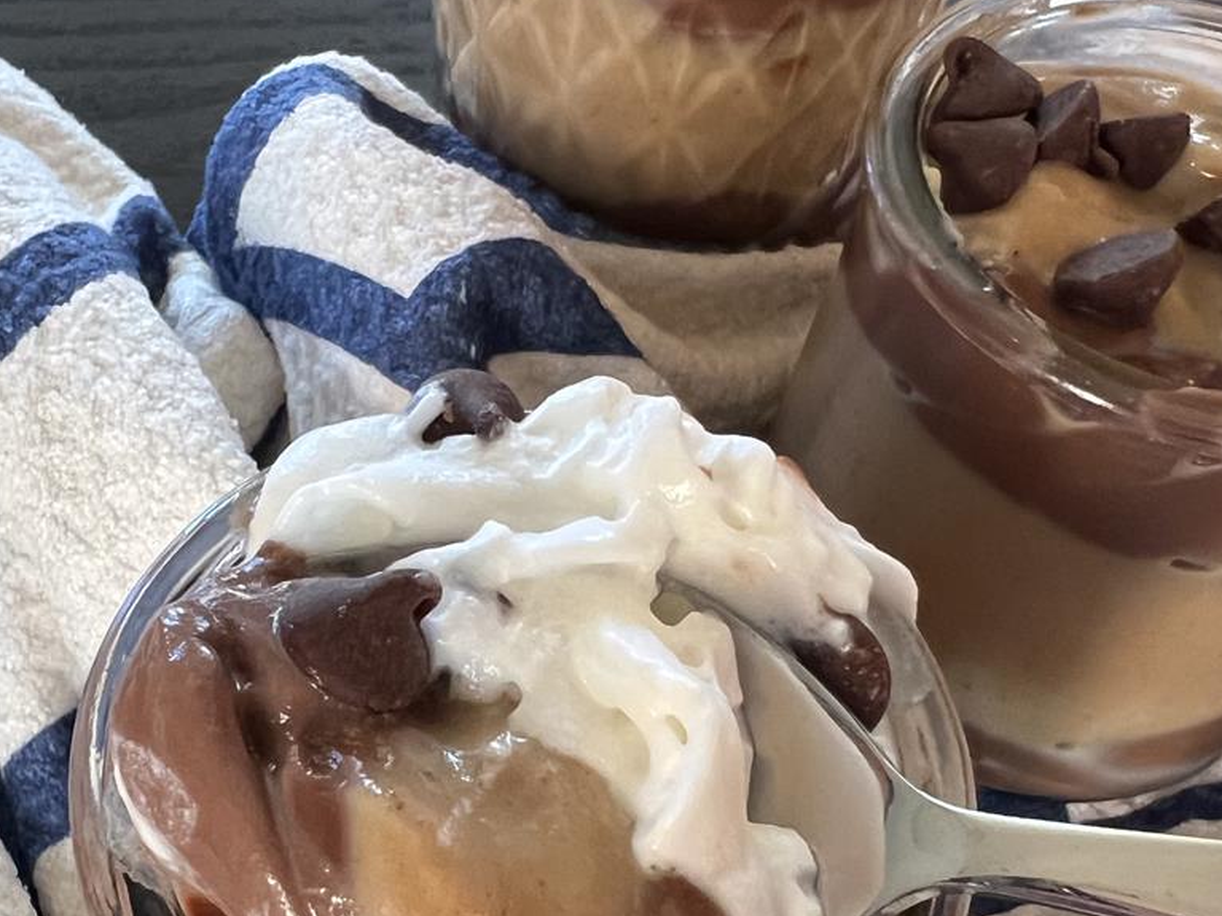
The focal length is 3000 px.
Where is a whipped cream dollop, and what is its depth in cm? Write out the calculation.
Pixel: (593, 596)
Edge pixels: (370, 418), (816, 896)
Size in the image = √((816 − 370)² + (896 − 418)²) = 654 px
True size ≈ 5.3 cm
Distance = focal length × true size / size in the image = 3000 × 5.3 / 654 = 24.3 cm
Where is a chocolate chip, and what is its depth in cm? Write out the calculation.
Pixel: (362, 636)
Edge pixels: (279, 610), (432, 660)
Size in the image = √((432 − 279)² + (660 − 610)²) = 161 px
True size ≈ 1.2 cm
Distance = focal length × true size / size in the image = 3000 × 1.2 / 161 = 22.4 cm
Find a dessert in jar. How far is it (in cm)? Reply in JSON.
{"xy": [489, 865], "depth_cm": 22.7}
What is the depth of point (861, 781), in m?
0.253
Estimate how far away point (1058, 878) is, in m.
0.255
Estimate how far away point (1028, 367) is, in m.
0.277
